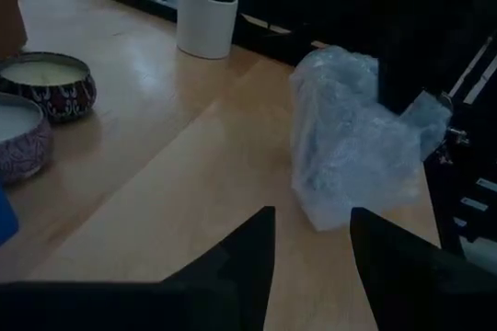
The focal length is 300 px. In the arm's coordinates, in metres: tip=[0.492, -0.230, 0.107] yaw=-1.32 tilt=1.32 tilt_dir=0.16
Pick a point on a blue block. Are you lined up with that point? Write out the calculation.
Blue block: at (2, 221)
Where the gripper would land if lowered straight down: below the image
Gap right in the image ≈ -0.138 m
Gap up in the image ≈ 0.032 m
Image right, in the arm's axes = (cos(yaw), sin(yaw)) = (cos(-1.32), sin(-1.32)) = (0.248, -0.969)
Image up, in the arm's axes = (-sin(yaw), cos(yaw)) = (0.969, 0.248)
Move = gap right * image right + gap up * image up = -0.138 * (0.248, -0.969) + 0.032 * (0.969, 0.248) = (-0.003, 0.142) m
New position = tip + move = (0.492, -0.230) + (-0.003, 0.142) = (0.489, -0.088) m
Length of the move = sqrt((-0.003)^2 + 0.142^2) = 0.142 m
Lined up (within 0.02 m)? 0.142 >= 0.02, so no
